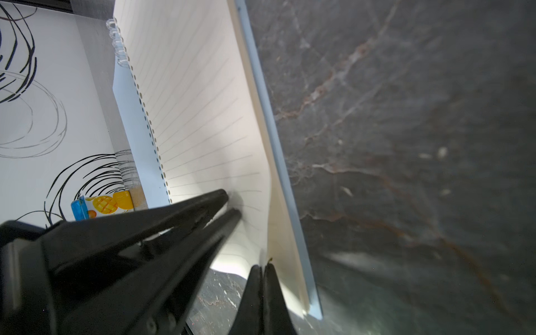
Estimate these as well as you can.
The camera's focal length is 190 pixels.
Check: the page at (179, 38) lies to the left of the end effector? Yes.
How far in front of the tool tip does the page at (179, 38) sit along the gripper's axis, ignoring sideways offset, in cm? No need to be exact. Say it as you would aloud. Seven centimetres.
From the end effector's own viewpoint, up or down to point at the page at (179, 38)? Up.
